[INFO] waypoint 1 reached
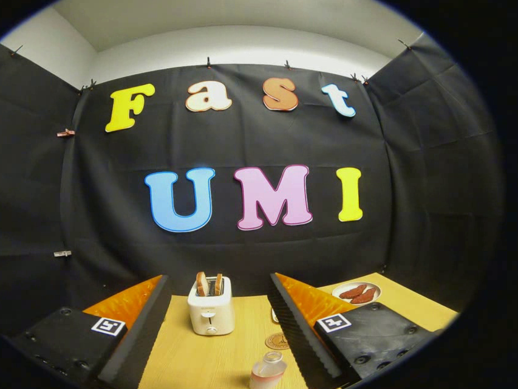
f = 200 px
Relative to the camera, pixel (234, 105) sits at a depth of 0.908 meters.
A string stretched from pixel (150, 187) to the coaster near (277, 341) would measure 0.806 meters.
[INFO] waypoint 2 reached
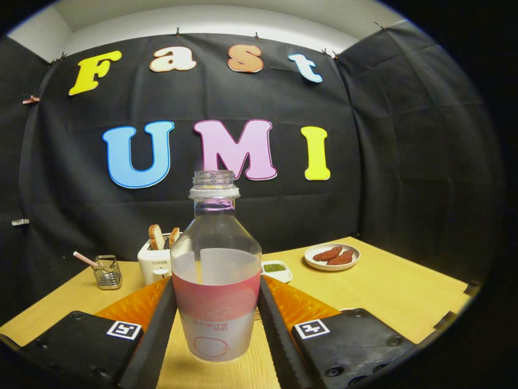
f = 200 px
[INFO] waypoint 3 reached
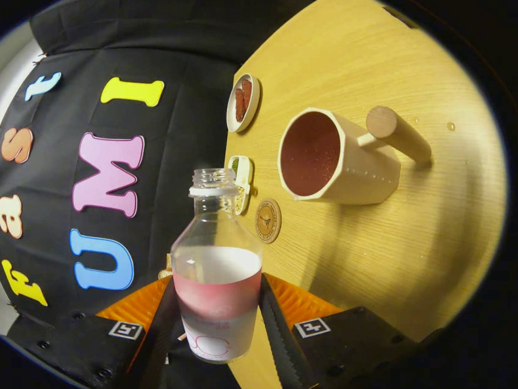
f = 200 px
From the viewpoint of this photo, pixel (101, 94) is 0.580 meters away.
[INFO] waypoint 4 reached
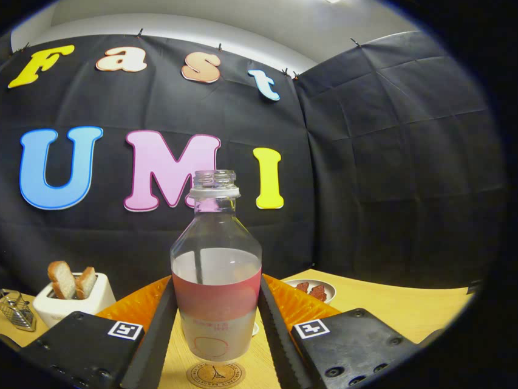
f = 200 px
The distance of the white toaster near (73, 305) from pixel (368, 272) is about 1.219 meters.
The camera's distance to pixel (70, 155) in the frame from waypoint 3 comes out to 0.523 meters.
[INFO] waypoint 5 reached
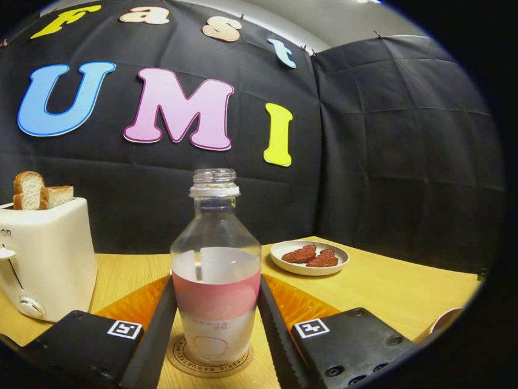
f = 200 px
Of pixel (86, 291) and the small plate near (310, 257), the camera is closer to pixel (86, 291).
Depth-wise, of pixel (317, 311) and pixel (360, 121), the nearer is pixel (317, 311).
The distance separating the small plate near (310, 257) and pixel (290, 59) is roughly 1.239 meters.
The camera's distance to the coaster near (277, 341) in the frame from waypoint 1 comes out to 0.394 meters.
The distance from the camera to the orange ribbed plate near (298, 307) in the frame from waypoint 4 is 0.095 meters.
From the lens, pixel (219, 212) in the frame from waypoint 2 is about 0.116 meters away.
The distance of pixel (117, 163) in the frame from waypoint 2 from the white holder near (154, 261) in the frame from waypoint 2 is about 0.511 meters.
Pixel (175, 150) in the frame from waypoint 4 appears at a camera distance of 0.621 meters.
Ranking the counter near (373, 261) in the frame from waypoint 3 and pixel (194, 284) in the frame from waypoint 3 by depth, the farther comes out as the counter near (373, 261) in the frame from waypoint 3.
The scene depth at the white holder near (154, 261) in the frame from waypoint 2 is 0.377 meters.
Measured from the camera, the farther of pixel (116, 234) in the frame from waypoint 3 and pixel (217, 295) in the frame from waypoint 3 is pixel (116, 234) in the frame from waypoint 3.
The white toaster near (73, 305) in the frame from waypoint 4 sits 0.138 meters from the camera.
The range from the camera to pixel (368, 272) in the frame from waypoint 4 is 0.920 meters.
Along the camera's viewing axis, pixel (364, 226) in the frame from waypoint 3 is 0.213 meters out.
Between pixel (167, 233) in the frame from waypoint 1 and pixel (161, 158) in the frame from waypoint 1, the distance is 0.381 meters.
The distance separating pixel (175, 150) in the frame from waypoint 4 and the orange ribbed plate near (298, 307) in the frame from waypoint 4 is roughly 0.655 meters.
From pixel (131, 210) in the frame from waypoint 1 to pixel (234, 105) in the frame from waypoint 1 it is 0.755 meters.
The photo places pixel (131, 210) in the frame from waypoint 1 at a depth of 0.724 meters.
